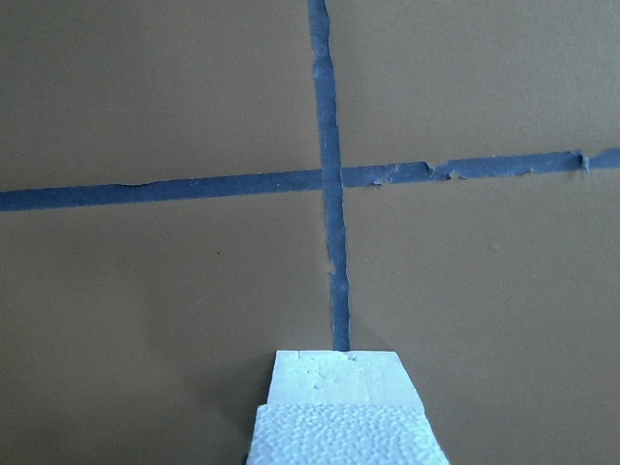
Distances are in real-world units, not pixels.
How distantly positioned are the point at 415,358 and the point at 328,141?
11.9 centimetres

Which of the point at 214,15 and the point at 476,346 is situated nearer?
the point at 214,15

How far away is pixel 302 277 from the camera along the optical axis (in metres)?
0.227

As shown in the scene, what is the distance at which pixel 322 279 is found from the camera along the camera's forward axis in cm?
22.7

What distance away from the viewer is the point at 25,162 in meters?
0.217

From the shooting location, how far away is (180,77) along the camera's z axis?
0.215m

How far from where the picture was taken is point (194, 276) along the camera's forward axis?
0.739 feet

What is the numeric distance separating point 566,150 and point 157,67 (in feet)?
0.670

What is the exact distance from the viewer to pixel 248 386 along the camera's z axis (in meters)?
0.232

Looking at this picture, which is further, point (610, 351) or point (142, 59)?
point (610, 351)

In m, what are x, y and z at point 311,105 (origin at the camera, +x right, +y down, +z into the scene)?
(0.001, -0.063, 0.218)

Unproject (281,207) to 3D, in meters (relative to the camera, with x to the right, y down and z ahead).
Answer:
(-0.014, -0.013, 0.223)

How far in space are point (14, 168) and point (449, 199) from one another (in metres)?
0.213

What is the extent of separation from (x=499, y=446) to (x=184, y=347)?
174 mm

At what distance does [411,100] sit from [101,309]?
186 mm

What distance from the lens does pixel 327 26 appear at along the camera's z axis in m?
0.214

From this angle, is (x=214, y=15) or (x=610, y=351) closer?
(x=214, y=15)

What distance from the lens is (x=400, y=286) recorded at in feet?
0.750

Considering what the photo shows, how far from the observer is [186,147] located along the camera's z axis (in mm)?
219

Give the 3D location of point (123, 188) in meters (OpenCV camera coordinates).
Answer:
(-0.091, -0.022, 0.220)

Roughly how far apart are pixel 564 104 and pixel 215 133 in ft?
0.564
